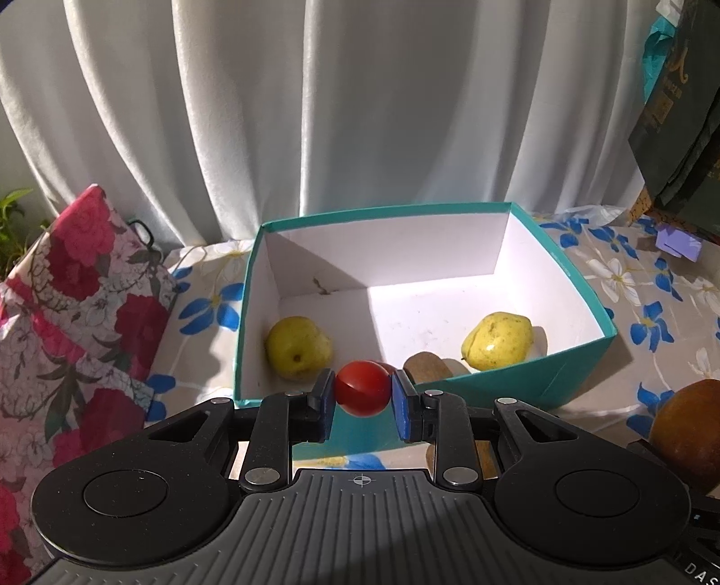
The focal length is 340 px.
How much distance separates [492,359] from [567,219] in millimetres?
398

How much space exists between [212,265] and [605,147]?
690 millimetres

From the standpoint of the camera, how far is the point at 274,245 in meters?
0.35

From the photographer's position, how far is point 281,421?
8.2cm

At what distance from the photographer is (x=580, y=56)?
320 mm

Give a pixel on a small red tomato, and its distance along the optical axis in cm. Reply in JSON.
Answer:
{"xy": [362, 394], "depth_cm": 13.4}

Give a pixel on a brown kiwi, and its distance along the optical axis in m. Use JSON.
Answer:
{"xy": [428, 366], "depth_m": 0.283}

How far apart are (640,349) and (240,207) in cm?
57.5

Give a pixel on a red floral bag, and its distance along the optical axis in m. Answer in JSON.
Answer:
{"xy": [77, 324], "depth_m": 0.258}

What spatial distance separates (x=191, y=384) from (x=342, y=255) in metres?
0.22

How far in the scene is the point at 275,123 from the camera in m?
0.38

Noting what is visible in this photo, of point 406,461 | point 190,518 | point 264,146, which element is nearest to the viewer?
point 190,518

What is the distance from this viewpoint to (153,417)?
11.30 inches

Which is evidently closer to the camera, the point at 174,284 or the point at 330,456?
the point at 330,456

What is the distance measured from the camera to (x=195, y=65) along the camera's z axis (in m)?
0.28

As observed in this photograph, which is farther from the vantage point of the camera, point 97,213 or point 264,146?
point 264,146

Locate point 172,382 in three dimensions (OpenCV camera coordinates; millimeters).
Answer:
(-205, 93, 320)

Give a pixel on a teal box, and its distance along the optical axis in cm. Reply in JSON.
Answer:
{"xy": [518, 383], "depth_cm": 21.3}

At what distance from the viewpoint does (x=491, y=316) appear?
0.30 metres

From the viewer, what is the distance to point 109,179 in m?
0.39

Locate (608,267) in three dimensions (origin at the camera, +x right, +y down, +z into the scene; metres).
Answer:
(0.392, -0.047, 0.425)
